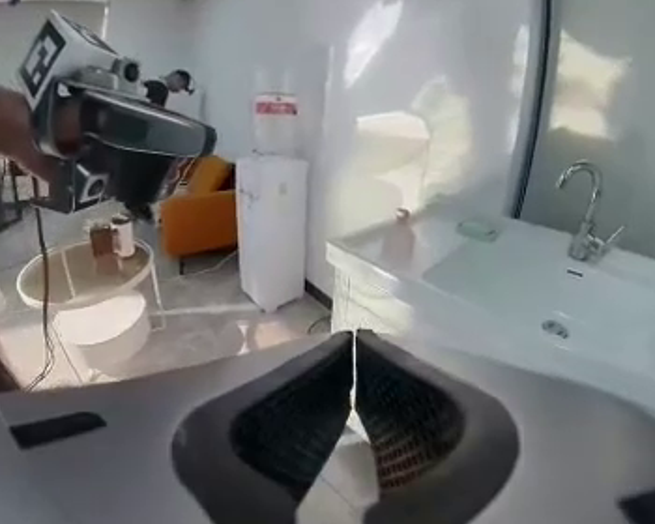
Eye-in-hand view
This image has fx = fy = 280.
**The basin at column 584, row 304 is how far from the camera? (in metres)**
0.462

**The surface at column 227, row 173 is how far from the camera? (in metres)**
2.073

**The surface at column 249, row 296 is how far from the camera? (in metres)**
1.743

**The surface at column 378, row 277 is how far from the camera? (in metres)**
0.550

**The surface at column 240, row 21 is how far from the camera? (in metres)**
1.667

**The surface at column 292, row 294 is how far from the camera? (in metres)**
1.723

